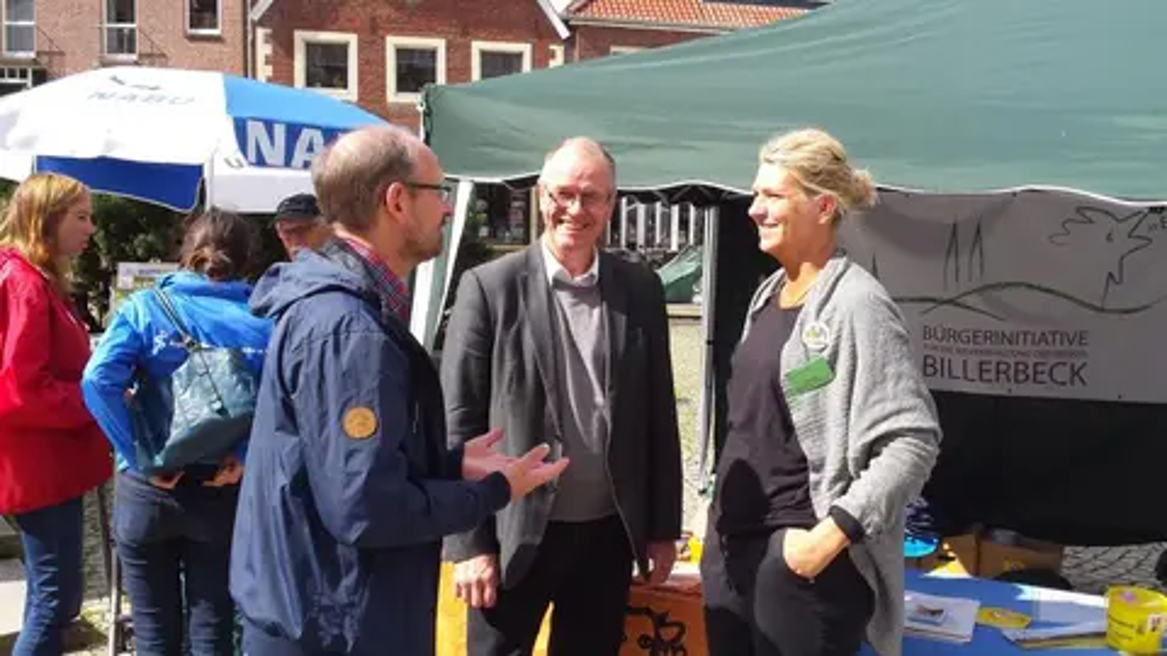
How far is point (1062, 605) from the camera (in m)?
3.035
